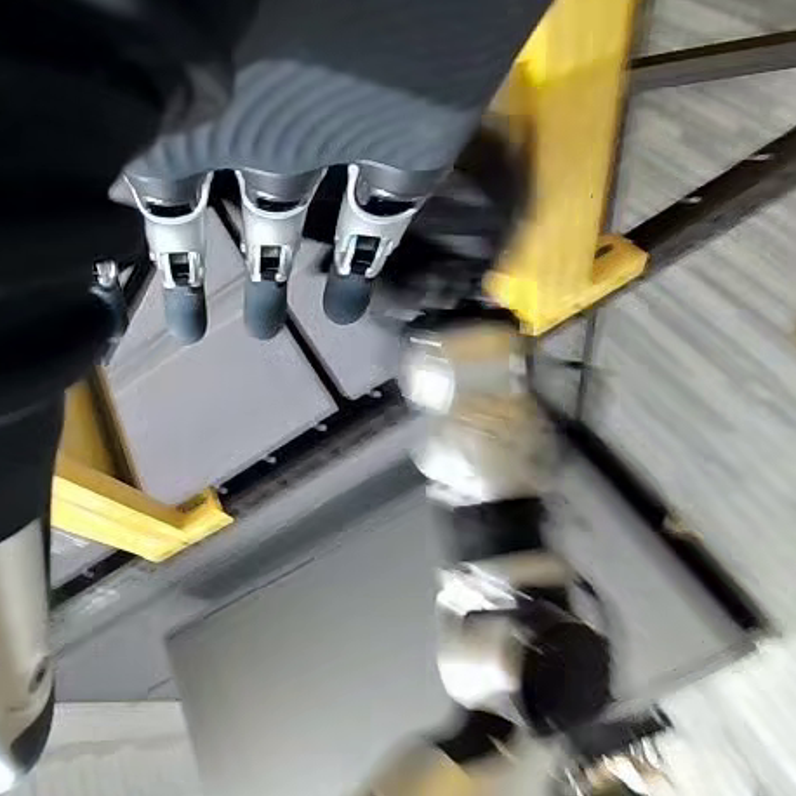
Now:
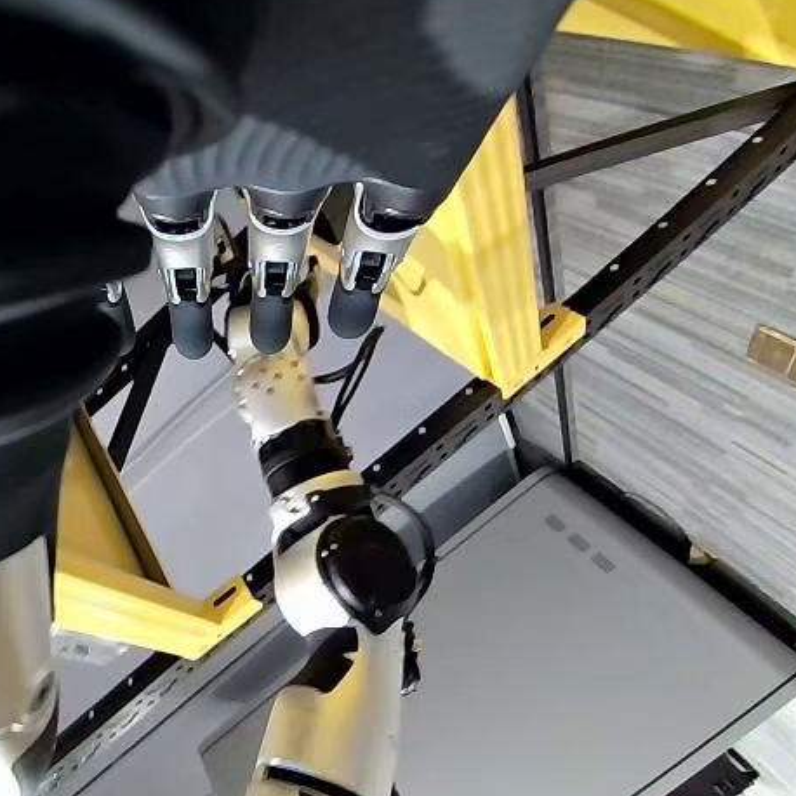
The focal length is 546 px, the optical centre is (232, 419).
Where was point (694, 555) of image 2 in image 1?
[668, 525]
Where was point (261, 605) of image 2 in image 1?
[232, 520]
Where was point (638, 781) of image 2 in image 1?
hidden
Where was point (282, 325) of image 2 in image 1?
moved
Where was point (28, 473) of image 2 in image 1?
on the gripper
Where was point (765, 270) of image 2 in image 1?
out of view
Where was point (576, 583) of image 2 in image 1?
hidden
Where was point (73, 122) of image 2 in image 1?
on the gripper
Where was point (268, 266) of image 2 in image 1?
moved
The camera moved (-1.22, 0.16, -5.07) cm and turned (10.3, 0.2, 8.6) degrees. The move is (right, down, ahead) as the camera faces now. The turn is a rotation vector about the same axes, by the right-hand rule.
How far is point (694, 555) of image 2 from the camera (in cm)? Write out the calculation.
Same point in image 1: (668, 525)
Lens distortion: small
Corrected for the turn = (668, 525) rotated by (-10.3, -0.2, -8.6) degrees = (702, 560)
Shift in x = 702 − 694 = 8 px, too small to triangulate
Estimated depth ≈ 157.2 cm
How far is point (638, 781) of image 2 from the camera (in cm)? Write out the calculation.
Same point in image 1: hidden, so can't triangulate
Estimated depth ≈ 139.0 cm
